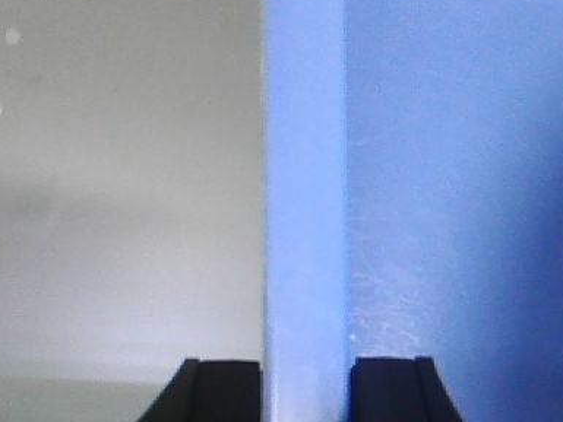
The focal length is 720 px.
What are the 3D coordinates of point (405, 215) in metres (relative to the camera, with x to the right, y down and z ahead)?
(0.028, 0.001, 0.162)

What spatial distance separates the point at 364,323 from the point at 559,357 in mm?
48

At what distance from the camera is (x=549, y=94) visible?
17.5 cm

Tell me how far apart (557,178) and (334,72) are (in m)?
0.082

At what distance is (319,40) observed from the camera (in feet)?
0.384

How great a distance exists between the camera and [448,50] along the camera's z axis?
0.171m

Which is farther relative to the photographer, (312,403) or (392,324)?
(392,324)

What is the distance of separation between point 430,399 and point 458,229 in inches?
2.97

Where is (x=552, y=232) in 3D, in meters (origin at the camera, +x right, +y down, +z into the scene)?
(0.065, 0.005, 0.170)

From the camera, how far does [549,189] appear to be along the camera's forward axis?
0.171 metres

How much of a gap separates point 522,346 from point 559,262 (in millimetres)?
23

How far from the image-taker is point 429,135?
0.547 ft

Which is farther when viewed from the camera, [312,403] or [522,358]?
[522,358]

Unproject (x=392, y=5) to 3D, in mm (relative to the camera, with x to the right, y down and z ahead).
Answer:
(26, -49, 171)

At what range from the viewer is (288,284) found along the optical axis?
0.342 ft

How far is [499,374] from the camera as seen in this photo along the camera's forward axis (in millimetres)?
159

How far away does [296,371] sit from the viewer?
98 mm

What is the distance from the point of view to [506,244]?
6.52 inches

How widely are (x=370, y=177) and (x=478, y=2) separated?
5.3 cm

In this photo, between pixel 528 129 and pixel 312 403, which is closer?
pixel 312 403

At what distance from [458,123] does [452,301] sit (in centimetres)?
4.2
